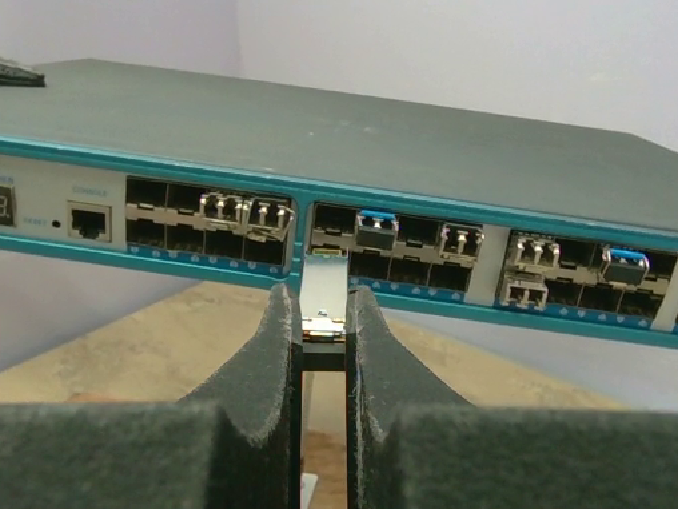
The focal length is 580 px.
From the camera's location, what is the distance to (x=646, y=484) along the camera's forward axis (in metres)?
0.033

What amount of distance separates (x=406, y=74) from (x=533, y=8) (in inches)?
6.21

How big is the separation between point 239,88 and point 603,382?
488 mm

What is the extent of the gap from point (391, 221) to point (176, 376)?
19.40 inches

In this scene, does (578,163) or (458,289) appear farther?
(578,163)

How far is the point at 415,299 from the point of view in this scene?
204mm

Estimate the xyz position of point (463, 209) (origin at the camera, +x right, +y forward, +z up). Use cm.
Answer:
(4.1, 18.9, 1.5)

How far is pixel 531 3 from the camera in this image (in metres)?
0.560

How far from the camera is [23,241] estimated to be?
0.204 metres

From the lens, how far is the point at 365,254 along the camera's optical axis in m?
0.200

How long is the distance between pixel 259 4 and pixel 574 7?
417 millimetres

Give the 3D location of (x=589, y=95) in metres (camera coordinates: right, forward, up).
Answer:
(0.240, 0.552, 0.152)

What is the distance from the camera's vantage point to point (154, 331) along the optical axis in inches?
27.76

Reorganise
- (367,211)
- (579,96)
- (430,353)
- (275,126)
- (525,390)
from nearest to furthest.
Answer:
(367,211), (275,126), (579,96), (525,390), (430,353)

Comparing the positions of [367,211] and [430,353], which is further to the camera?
[430,353]

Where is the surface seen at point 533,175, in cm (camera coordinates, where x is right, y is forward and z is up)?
(8.2, 24.5, 3.3)

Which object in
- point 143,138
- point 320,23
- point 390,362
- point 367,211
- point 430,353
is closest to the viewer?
point 390,362

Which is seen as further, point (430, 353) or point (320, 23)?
point (320, 23)

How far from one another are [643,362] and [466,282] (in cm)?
48.4

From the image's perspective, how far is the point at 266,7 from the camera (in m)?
0.764

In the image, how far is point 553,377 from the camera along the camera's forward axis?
62.0 centimetres

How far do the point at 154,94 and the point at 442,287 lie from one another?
0.673 ft

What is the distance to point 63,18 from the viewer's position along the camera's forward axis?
60.8cm
